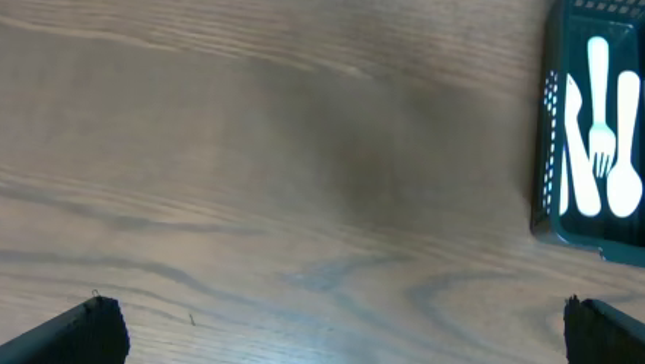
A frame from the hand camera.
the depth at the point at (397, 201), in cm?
47.0 cm

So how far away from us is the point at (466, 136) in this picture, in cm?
48.4 cm

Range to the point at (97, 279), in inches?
18.4 in

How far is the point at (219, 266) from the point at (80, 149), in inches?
7.8 in

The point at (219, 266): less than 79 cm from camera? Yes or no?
yes

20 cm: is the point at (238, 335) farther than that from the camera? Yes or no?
yes

